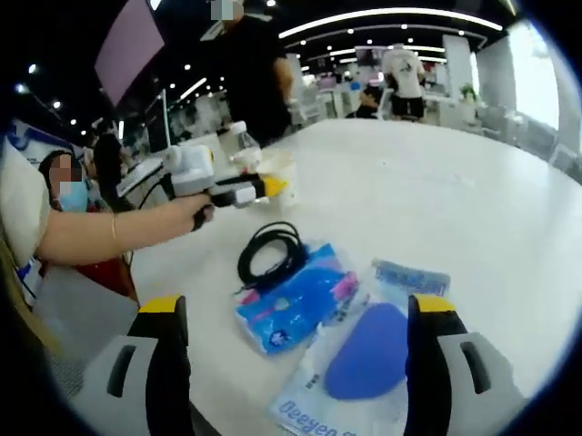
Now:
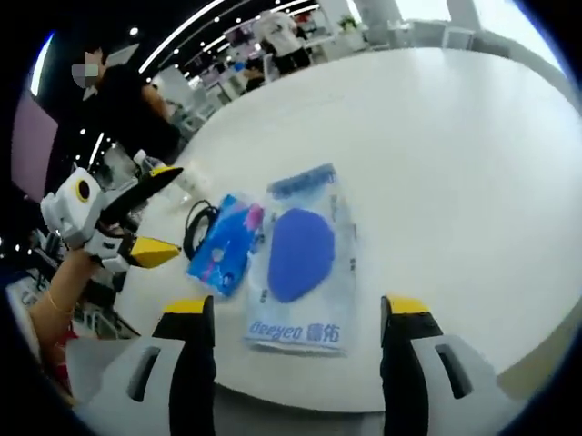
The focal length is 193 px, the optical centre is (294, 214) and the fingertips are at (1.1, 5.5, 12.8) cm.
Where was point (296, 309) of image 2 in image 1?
[338, 410]
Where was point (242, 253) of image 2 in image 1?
[311, 320]
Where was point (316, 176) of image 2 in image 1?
[430, 281]
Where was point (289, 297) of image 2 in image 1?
[338, 395]
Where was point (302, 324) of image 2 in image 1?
[338, 428]
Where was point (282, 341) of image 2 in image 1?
[310, 435]
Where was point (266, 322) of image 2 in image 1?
[301, 408]
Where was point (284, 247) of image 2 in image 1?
[363, 341]
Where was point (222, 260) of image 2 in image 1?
[282, 311]
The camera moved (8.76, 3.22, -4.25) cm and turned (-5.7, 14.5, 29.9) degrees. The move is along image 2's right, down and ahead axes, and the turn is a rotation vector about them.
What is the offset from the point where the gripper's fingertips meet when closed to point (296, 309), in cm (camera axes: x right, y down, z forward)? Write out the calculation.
Same point in image 1: (338, 410)
Lens distortion: too large to triangulate
Depth ≈ 17.3 cm
Right of the camera ≈ 0.2 cm
Down from the camera ≈ 9.3 cm
Offset = (right, down, depth) - fingertips = (0.2, 9.3, 17.3) - (1.1, 5.5, 12.8) = (-0.9, 3.8, 4.5) cm
Would the fingertips close on that exact spot? no
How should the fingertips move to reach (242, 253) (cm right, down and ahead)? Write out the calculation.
Same point in image 1: (311, 320)
Lens distortion: too large to triangulate
Depth ≈ 23.7 cm
Right of the camera ≈ -6.7 cm
Down from the camera ≈ 5.0 cm
Offset = (right, down, depth) - fingertips = (-6.7, 5.0, 23.7) - (1.1, 5.5, 12.8) = (-7.8, -0.5, 10.9) cm
Would the fingertips close on that exact spot? no
